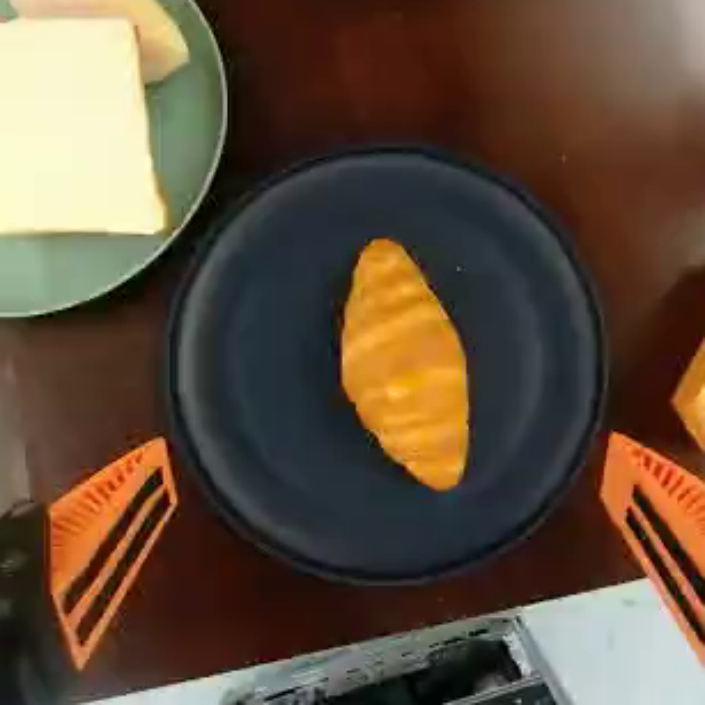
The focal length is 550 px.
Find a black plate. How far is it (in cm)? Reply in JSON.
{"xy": [281, 451], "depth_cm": 32.5}
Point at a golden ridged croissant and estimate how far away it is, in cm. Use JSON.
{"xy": [403, 363], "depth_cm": 28.9}
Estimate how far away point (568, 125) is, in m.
0.353
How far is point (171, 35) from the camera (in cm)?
33.1
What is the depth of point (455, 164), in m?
0.333
